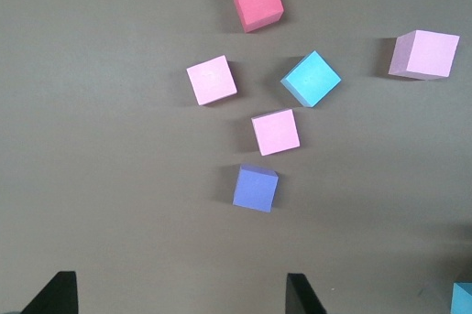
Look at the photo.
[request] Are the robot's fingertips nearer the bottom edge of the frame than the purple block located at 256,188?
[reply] Yes.
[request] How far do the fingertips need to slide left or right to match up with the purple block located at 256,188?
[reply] Right by 0.094 metres.
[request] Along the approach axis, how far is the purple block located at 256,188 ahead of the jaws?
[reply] 0.408 metres.
